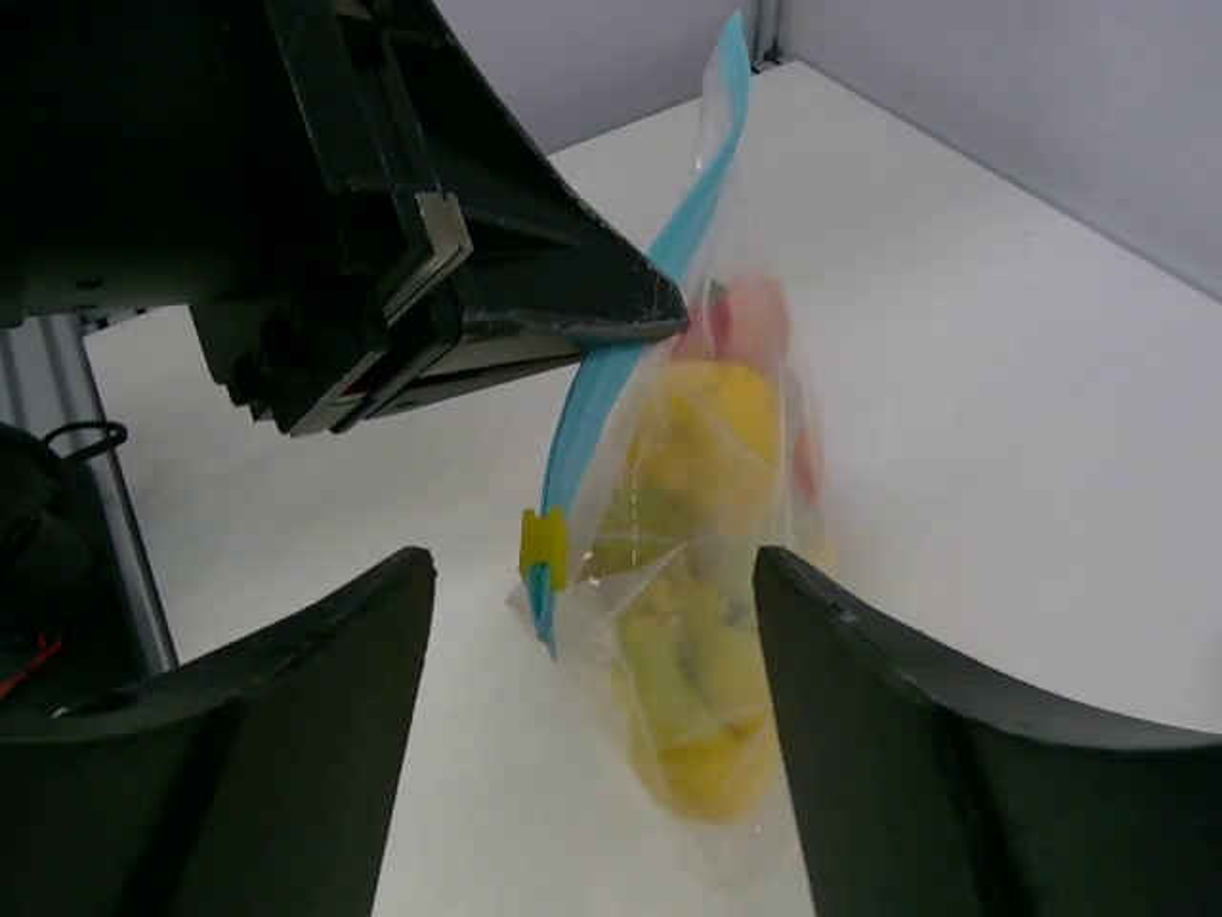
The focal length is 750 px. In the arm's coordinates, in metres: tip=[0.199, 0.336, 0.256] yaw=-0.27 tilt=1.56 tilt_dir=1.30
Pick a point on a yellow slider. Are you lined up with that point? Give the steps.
Yellow slider: at (545, 541)
Where the gripper would land if lowered straight down: (613, 849)
Gap right in the image ≈ -0.011 m
Gap up in the image ≈ 0.018 m
Image right, in the arm's axes = (cos(yaw), sin(yaw)) = (cos(-0.27), sin(-0.27)) = (0.964, -0.267)
Image up, in the arm's axes = (-sin(yaw), cos(yaw)) = (0.267, 0.964)
Move = gap right * image right + gap up * image up = -0.011 * (0.964, -0.267) + 0.018 * (0.267, 0.964) = (-0.006, 0.020) m
New position = tip + move = (0.199, 0.336) + (-0.006, 0.020) = (0.193, 0.356) m
Length of the move = sqrt((-0.006)^2 + 0.020^2) = 0.021 m
Lined up (within 0.02 m)? 0.021 >= 0.02, so no
